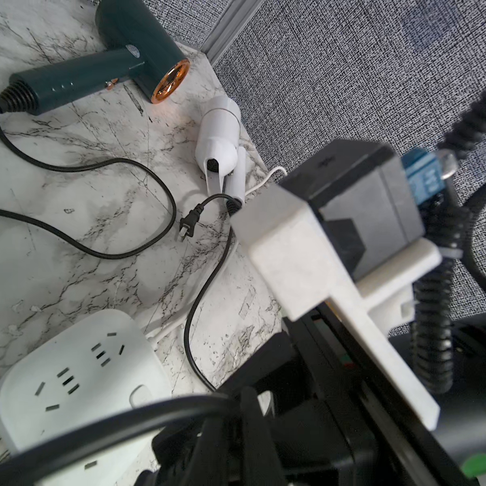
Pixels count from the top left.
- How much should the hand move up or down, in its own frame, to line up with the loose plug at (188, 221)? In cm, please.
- 3.1 cm down
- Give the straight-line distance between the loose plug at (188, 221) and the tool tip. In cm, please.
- 24.3 cm
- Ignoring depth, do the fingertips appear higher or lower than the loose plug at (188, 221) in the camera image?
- lower
